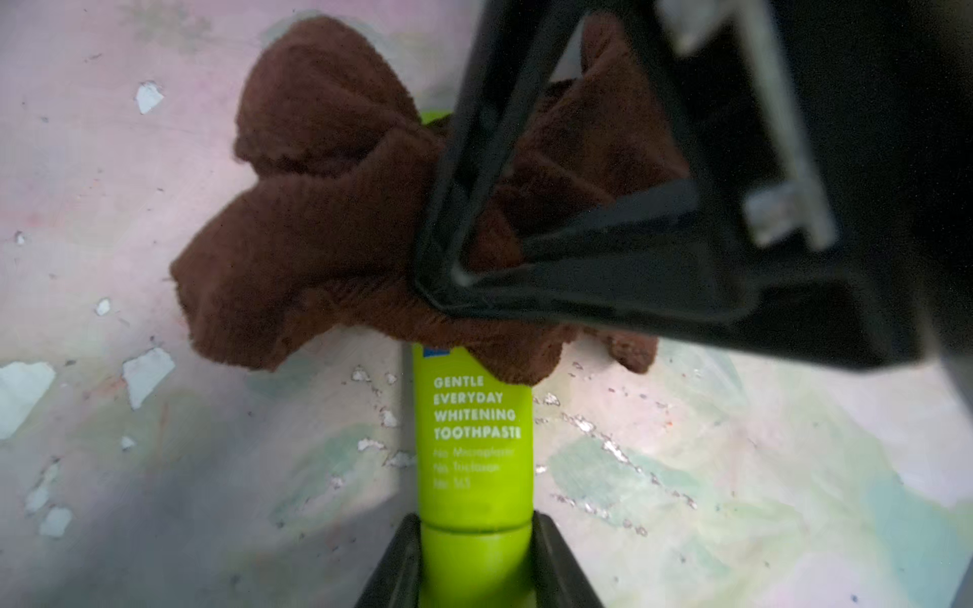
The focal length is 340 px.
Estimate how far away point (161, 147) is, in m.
0.116
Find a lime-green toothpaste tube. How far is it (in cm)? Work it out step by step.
Position in the image: (474, 427)
Endpoints: (418, 477), (533, 473)
Apparent span = sqrt((533 - 418)^2 + (477 - 473)^2) = 115 px
Physical span ≈ 3.0 cm
Depth = focal length * physical span / apparent span = 340 * 3.0 / 115 = 8.9 cm
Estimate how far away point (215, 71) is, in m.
0.124
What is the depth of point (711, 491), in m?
0.106
